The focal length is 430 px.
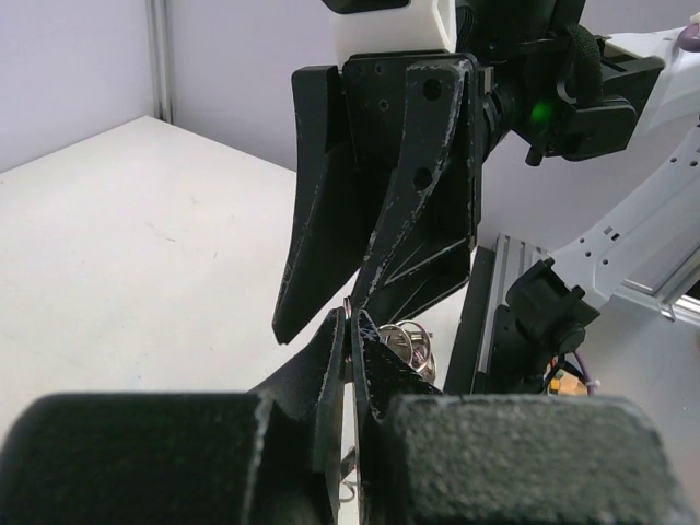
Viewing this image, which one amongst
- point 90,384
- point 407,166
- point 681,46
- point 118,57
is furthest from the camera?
point 118,57

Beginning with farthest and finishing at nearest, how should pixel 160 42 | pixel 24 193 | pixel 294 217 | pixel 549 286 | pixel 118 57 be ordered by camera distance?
pixel 160 42 > pixel 118 57 > pixel 24 193 > pixel 549 286 > pixel 294 217

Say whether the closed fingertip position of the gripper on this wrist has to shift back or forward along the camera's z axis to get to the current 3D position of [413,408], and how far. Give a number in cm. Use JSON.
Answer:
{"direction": "back", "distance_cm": 11.3}

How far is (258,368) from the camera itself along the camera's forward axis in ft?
1.556

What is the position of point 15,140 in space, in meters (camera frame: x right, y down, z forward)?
(-0.505, -0.192, 0.635)

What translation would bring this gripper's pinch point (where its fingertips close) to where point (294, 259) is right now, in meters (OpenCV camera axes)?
(-0.024, -0.021, 0.041)

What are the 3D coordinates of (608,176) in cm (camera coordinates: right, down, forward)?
(41.5, -15.0, 69.0)

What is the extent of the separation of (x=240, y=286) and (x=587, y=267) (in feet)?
1.346

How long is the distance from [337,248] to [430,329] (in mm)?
396

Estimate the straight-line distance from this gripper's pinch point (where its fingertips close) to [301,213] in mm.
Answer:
65

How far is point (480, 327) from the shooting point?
2.005 ft

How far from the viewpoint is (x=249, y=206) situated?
70.3 cm

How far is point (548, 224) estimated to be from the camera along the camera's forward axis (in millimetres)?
768

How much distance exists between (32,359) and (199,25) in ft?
2.125

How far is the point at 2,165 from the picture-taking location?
0.629m

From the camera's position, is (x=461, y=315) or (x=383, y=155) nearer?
(x=383, y=155)

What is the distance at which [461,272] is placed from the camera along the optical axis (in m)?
0.206

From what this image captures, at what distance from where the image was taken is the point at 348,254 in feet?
0.717

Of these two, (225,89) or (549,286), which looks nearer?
(549,286)

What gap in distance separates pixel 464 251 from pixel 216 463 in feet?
0.598

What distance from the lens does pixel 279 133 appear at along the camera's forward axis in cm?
84.9

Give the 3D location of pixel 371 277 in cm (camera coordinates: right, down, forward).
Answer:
(0.7, 0.3, 16.9)

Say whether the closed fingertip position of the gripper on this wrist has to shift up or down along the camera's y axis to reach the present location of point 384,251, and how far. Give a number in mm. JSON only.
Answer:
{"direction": "up", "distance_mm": 24}

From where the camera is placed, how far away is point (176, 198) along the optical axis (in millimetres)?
675

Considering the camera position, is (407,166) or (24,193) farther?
(24,193)

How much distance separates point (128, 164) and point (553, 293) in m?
0.678

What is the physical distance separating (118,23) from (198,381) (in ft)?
2.124
